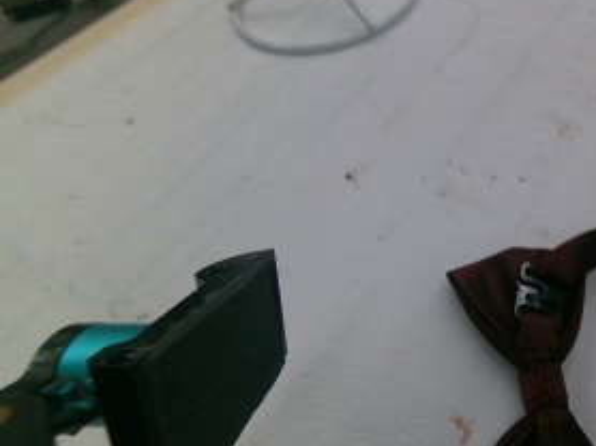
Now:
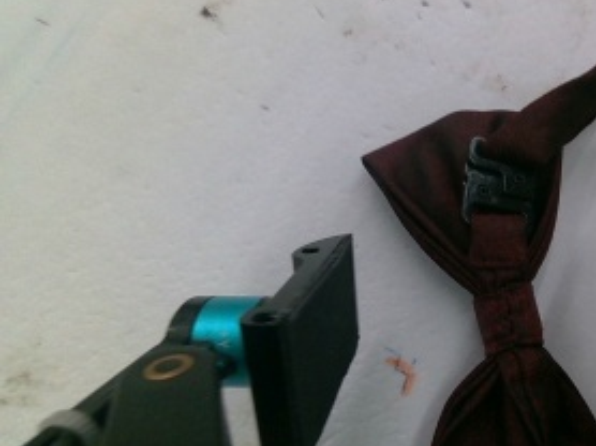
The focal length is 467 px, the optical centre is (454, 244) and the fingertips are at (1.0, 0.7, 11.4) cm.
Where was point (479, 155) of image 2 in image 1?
[527, 274]
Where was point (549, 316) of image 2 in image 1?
[573, 390]
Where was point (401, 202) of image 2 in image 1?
[472, 303]
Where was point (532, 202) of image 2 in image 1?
[563, 309]
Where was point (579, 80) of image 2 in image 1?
out of view
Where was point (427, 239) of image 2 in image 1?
[489, 329]
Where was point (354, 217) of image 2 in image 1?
[436, 314]
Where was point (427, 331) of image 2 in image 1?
[484, 398]
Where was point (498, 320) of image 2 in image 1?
[535, 386]
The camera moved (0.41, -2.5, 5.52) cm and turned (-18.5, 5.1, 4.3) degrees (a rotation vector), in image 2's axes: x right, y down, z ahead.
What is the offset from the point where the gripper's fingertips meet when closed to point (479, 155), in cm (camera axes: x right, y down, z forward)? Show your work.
In image 1: (527, 274)
Lens distortion: small
Corrected for the turn = (527, 274) rotated by (18.5, -5.1, -4.3) degrees = (483, 117)
Shift in y = 117 - 155 = -38 px
Pixels from centre = 117 - 244 = -127 px
Depth = (focal length * move down - pixels from centre * move ahead) / shift = (467 * (-2.5) - (-127) * 5.52) / (-38) = (-1167.5 - (-701.04)) / (-38) = -466.46 / (-38) = 12.3 cm
Right of the camera = (x - centre x) * depth / focal length = (479 - 454) * 12.3 / 467 = 0.7 cm
Down from the camera = (y - centre y) * depth / focal length = (155 - 244) * 12.3 / 467 = -2.3 cm
Offset = (right, down, depth) - fingertips = (0.7, -2.3, 12.3) - (1.0, 0.7, 11.4) = (-0.3, -3.0, 0.9) cm
Is that point where the fingertips would close? no
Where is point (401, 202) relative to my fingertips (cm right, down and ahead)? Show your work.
In image 1: (472, 303)
Lens distortion: small
Corrected for the turn = (472, 303) rotated by (18.5, -5.1, -4.3) degrees = (429, 151)
Shift in y = 151 - 202 = -51 px
Pixels from centre = 151 - 244 = -93 px
Depth = (focal length * move down - pixels from centre * move ahead) / shift = (467 * (-2.5) - (-93) * 5.52) / (-51) = (-1167.5 - (-513.36)) / (-51) = -654.14 / (-51) = 12.8 cm
Right of the camera = (x - centre x) * depth / focal length = (401 - 454) * 12.8 / 467 = -1.5 cm
Down from the camera = (y - centre y) * depth / focal length = (202 - 244) * 12.8 / 467 = -1.2 cm
Offset = (right, down, depth) - fingertips = (-1.5, -1.2, 12.8) - (1.0, 0.7, 11.4) = (-2.5, -1.9, 1.4) cm
Is that point where the fingertips would close? no
